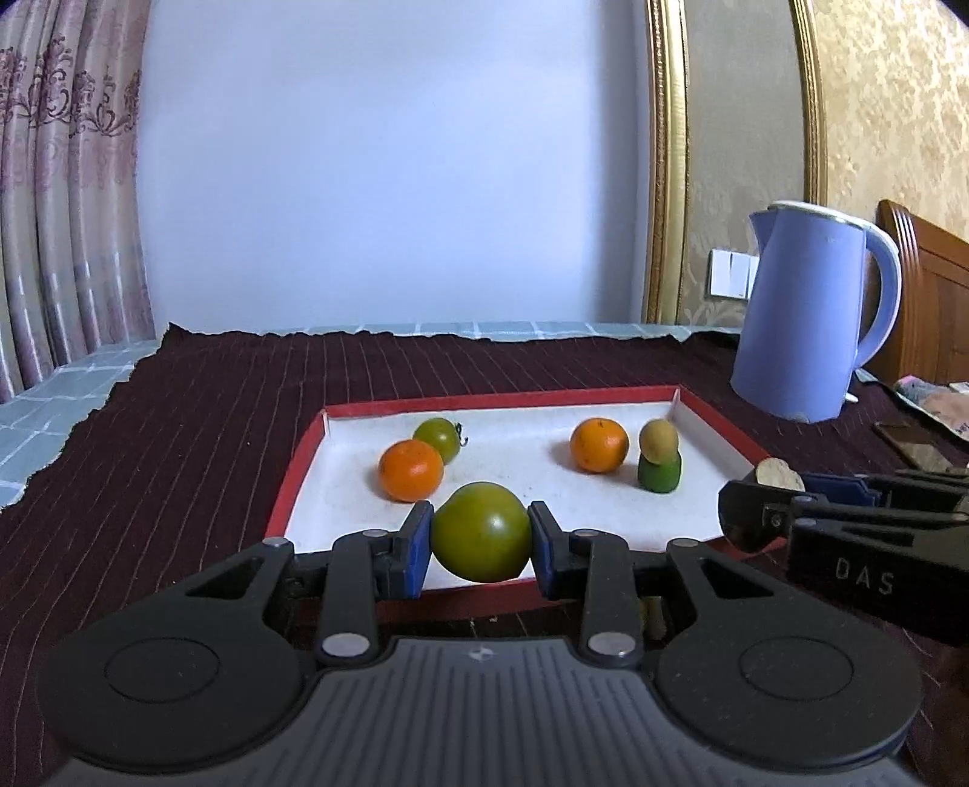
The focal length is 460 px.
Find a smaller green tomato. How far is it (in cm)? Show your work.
Position in the image: (436, 439)
Edge pixels: (424, 421), (460, 451)
Size in pixels = √((460 − 424)² + (451 − 421)²) = 47 px
Real size ≈ 3.4 cm
Distance = focal length × real size ÷ size in pixels = 460 × 3.4 ÷ 47 = 33.3 cm
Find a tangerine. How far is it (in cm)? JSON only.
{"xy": [410, 471], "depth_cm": 28.3}
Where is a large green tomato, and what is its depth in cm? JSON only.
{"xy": [482, 531], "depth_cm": 12.8}
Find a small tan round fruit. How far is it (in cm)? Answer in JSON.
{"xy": [658, 439], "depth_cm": 27.8}
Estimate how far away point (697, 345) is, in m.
0.608
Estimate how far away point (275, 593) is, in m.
0.073
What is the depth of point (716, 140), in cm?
67.6
